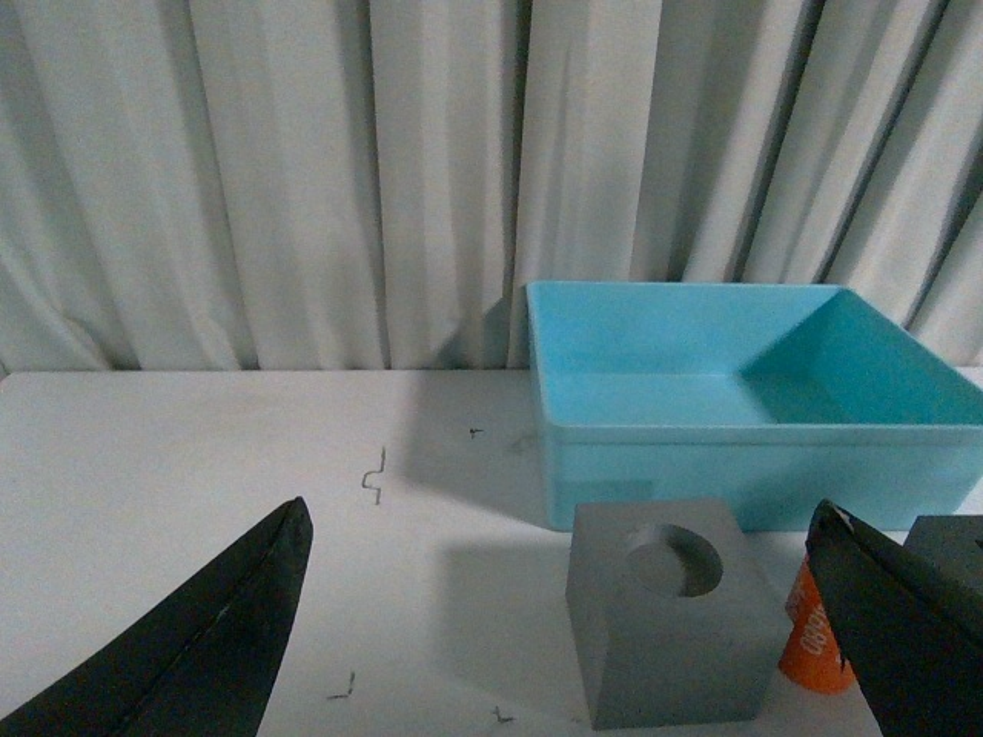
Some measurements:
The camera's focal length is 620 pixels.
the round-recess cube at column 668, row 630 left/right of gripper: right
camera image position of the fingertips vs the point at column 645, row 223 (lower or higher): lower
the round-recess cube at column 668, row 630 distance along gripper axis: 10.9 cm
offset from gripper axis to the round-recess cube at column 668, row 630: 7.4 cm right, 17.3 cm down
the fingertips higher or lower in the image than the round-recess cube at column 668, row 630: higher
